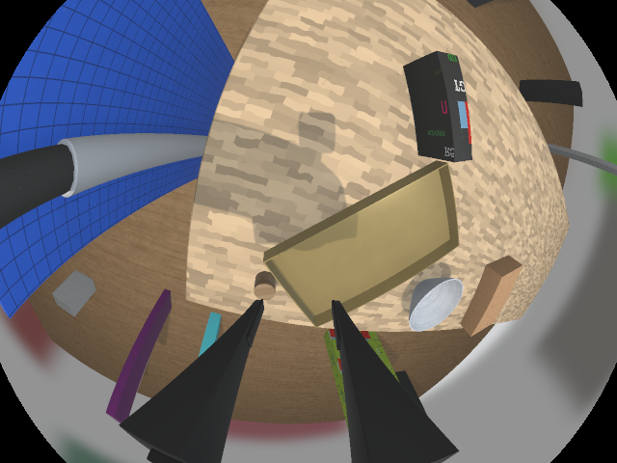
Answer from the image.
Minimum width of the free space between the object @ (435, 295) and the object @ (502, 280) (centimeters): 14 cm
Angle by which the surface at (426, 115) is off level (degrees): 90 degrees
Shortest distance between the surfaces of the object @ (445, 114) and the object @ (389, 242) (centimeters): 1 cm
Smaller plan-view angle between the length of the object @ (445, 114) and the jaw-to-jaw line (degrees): 78 degrees
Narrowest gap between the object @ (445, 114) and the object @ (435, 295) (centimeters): 18 cm
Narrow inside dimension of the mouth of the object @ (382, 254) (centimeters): 14 cm
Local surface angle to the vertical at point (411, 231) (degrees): 90 degrees
